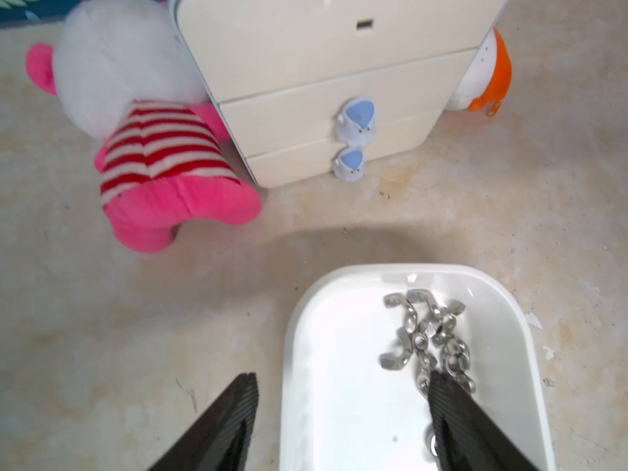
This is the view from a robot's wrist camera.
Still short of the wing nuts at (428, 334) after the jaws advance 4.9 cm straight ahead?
Yep
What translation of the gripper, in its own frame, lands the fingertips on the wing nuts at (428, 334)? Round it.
Right: 7 cm, down: 9 cm, forward: 11 cm
